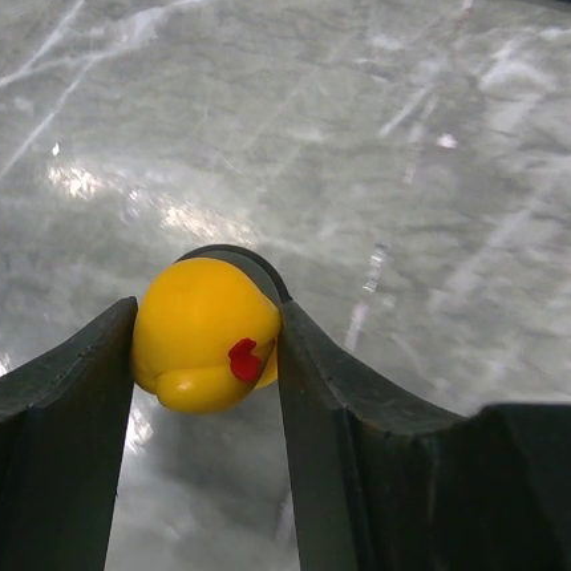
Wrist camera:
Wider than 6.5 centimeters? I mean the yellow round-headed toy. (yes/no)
no
